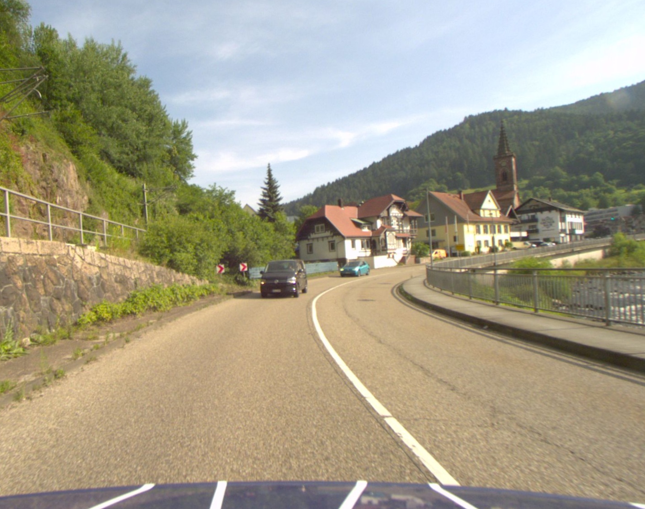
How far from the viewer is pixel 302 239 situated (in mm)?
65084

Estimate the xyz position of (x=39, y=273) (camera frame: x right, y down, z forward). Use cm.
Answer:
(-624, 41, 794)

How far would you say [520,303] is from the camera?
13425 mm

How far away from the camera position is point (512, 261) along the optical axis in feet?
179

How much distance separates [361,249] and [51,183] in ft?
151

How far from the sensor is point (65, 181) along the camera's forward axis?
25.4m

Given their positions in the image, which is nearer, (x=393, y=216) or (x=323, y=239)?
(x=323, y=239)

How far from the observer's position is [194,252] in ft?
62.1

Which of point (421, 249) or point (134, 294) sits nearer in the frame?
point (134, 294)

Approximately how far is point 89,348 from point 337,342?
5.44 meters

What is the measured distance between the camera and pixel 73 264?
956 cm

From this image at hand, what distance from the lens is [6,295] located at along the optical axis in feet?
21.3

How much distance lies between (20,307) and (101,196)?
3082 cm

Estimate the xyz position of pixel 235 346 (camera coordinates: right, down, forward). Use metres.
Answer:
(-1.94, 2.01, 8.70)

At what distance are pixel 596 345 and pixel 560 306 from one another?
9.20 ft

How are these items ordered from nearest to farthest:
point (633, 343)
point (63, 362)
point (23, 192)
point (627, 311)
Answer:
point (63, 362)
point (633, 343)
point (627, 311)
point (23, 192)

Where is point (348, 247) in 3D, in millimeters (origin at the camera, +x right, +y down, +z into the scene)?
(2783, -852, 60332)

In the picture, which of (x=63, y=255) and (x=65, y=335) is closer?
(x=65, y=335)

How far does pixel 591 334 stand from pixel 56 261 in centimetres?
1193

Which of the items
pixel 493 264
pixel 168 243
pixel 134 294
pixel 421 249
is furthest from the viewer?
pixel 421 249

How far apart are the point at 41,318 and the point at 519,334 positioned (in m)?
10.5

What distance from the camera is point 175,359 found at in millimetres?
7318

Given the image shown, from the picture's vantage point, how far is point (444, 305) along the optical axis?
1696 cm
